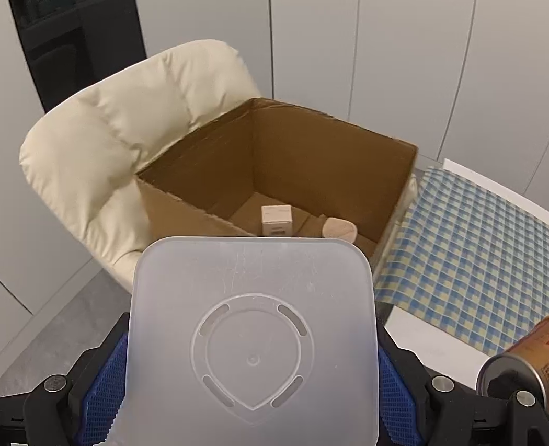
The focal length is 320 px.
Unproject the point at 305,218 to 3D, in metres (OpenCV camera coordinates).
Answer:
(0.060, -0.009, 0.619)

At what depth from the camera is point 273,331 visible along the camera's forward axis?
94 millimetres

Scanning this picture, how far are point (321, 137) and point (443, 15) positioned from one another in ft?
3.123

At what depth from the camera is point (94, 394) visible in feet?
0.213

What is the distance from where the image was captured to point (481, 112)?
107.2cm

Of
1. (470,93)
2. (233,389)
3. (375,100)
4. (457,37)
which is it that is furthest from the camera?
(375,100)

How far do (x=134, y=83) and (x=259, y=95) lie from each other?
0.275 m

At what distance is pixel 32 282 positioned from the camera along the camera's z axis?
30.06 inches

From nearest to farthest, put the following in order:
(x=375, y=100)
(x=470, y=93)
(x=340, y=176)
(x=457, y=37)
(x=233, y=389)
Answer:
1. (x=233, y=389)
2. (x=340, y=176)
3. (x=457, y=37)
4. (x=470, y=93)
5. (x=375, y=100)

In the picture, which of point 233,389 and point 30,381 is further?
point 30,381

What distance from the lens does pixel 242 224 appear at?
609 mm

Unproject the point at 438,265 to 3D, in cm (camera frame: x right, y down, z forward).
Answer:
(28.4, 6.9, 50.0)

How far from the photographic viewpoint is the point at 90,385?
0.218 ft

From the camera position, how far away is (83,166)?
0.397 meters

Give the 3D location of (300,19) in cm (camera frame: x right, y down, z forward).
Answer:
(13.3, -90.9, 123.4)

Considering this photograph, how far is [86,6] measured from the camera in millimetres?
586

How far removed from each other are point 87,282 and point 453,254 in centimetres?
109.3

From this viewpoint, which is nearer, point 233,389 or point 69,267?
point 233,389

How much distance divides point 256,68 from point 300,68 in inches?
8.16

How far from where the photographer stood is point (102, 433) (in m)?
0.065

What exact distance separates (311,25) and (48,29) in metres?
1.072

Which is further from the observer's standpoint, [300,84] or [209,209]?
[300,84]

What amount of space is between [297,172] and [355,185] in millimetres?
112
